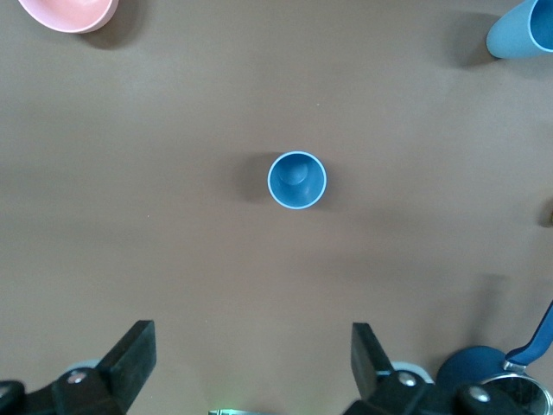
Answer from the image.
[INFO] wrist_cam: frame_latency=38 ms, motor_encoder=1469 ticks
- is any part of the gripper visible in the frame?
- Yes, its black fingers show along the bottom edge.
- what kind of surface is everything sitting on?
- A plain, smooth grey-beige surface.
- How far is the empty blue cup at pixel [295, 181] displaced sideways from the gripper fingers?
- Right 0.043m.
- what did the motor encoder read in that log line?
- The motor encoder read 1469 ticks.
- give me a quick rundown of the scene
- Looking down at a plain grey-beige surface with a blue cup near the middle and another light-blue one at the top right. Part of a pink bowl shows at the top left, and a dark blue item with a handle is at the lower right. Black gripper fingers come in from the bottom edge.
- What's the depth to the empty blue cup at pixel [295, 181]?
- 0.553m.
